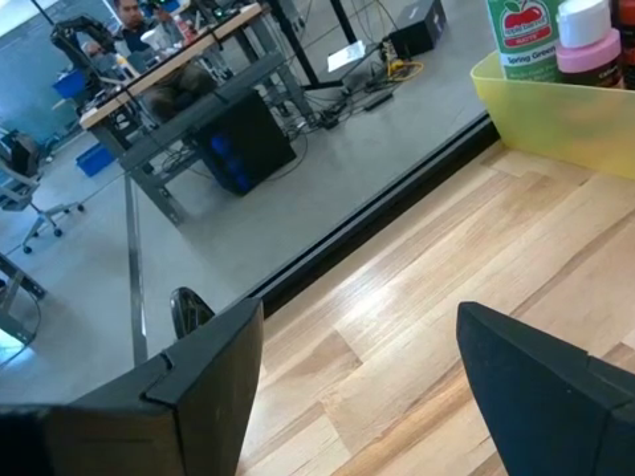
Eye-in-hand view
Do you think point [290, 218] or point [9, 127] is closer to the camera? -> point [290, 218]
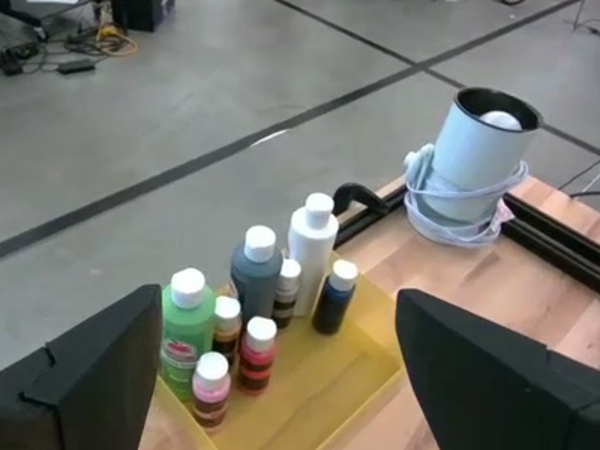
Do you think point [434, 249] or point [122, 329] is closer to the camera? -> point [122, 329]
